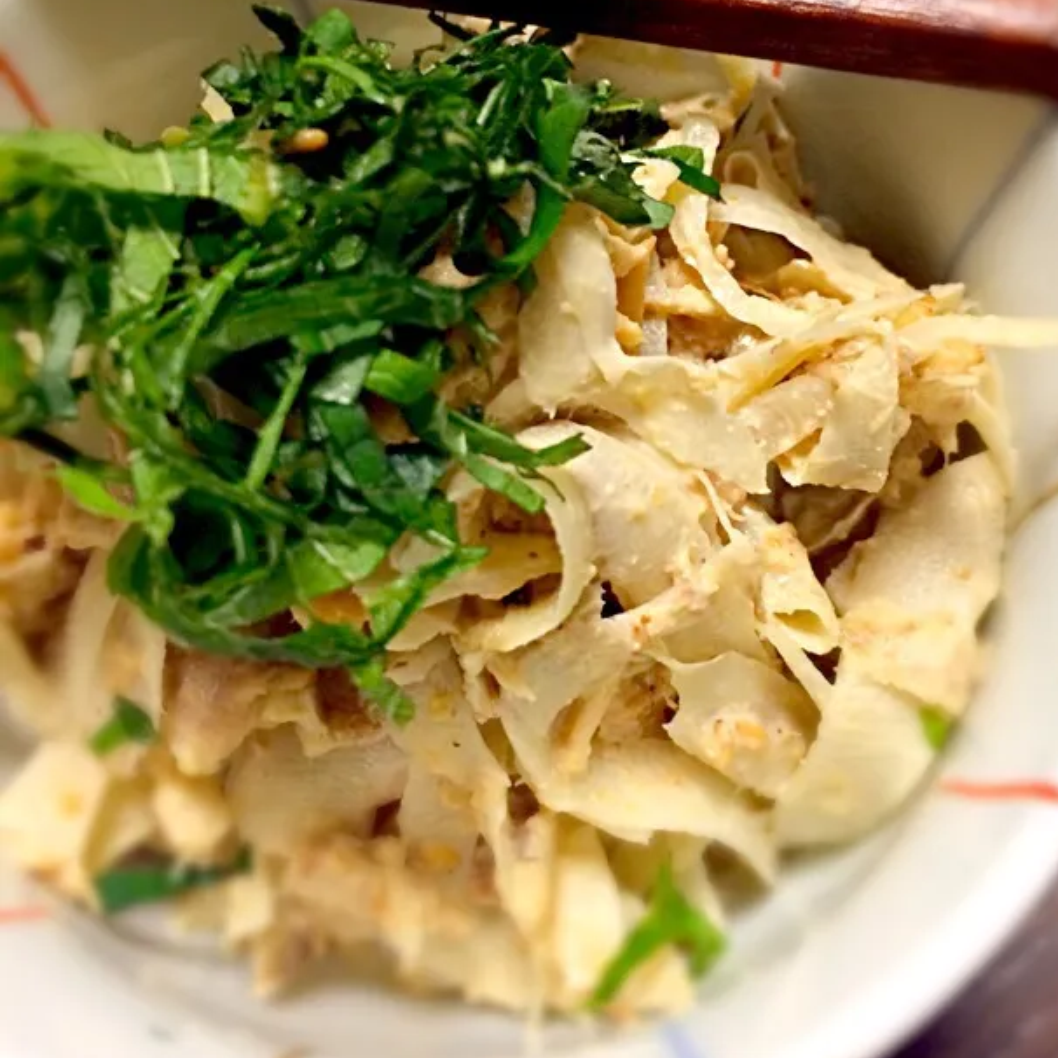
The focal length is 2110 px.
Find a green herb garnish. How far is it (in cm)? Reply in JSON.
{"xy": [159, 882], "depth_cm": 20.0}
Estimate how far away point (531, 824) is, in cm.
19.2
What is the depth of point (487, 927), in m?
0.195
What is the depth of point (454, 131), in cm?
18.1
